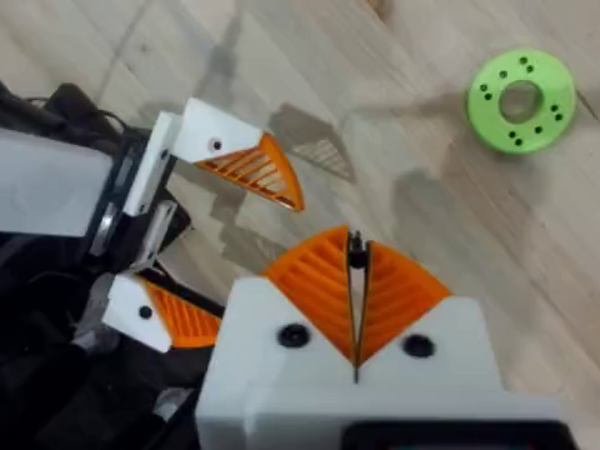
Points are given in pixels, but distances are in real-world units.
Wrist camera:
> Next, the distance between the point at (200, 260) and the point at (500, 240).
326 mm
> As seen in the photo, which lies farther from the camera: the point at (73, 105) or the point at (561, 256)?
the point at (73, 105)
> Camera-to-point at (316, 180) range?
471 mm
